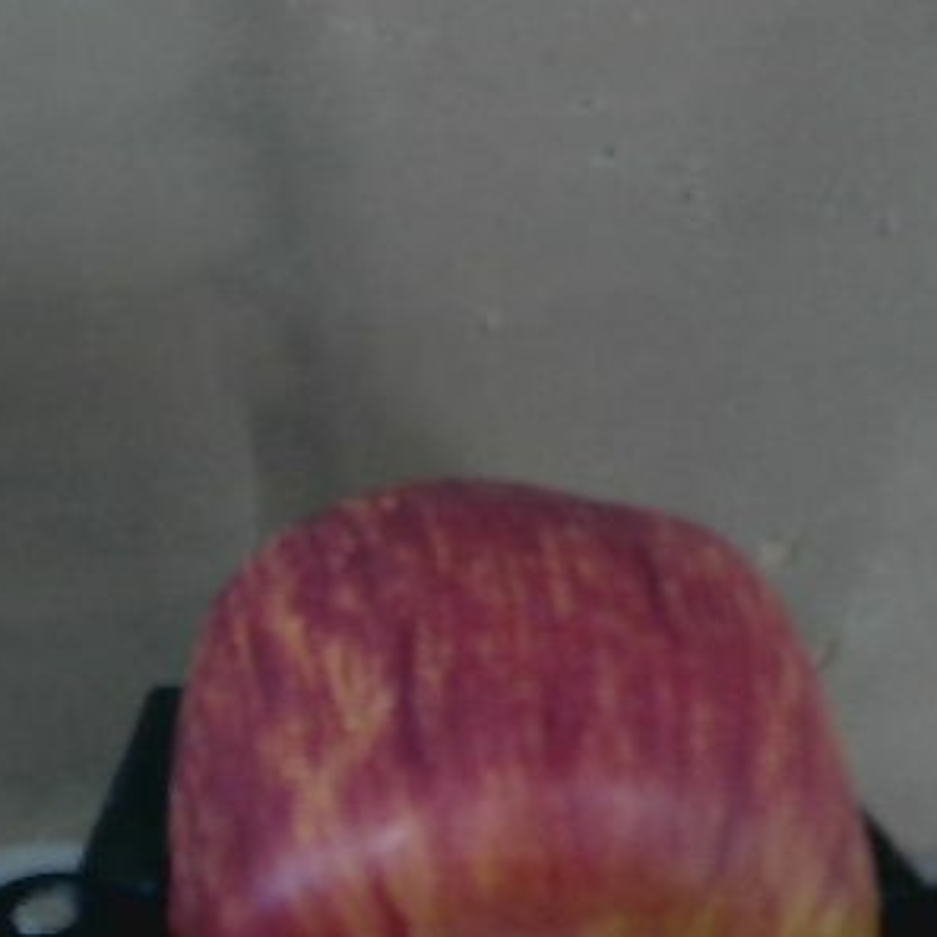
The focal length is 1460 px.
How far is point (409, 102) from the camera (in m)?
0.15
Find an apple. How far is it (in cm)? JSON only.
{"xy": [511, 786], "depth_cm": 10.7}
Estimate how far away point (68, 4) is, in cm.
15.0
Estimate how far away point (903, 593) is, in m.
0.16
